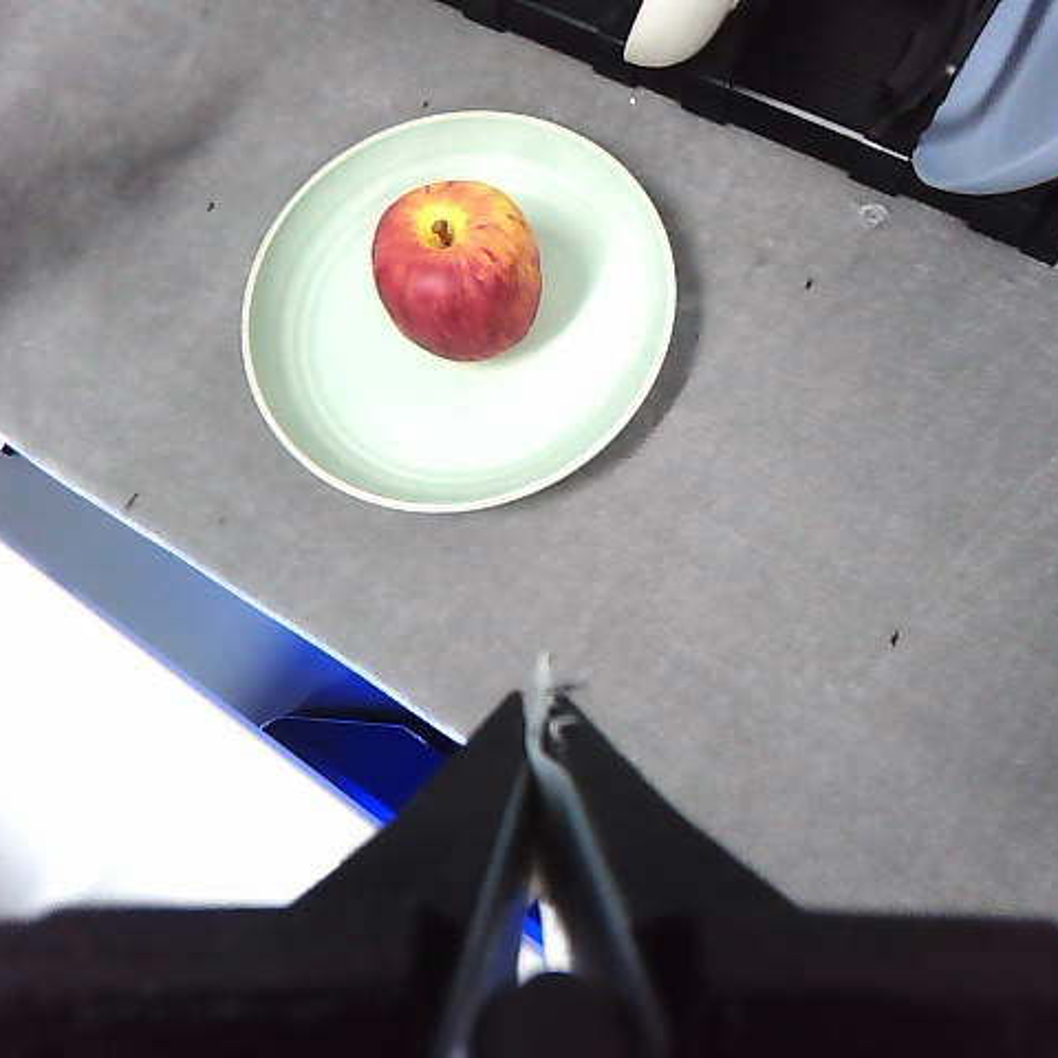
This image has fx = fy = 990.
Side to side, the width of the plate located at [565, 375] is about 199 mm.
For the apple located at [457, 272], the width is 70 mm.
The scene depth at the apple located at [457, 272] is 400 mm.
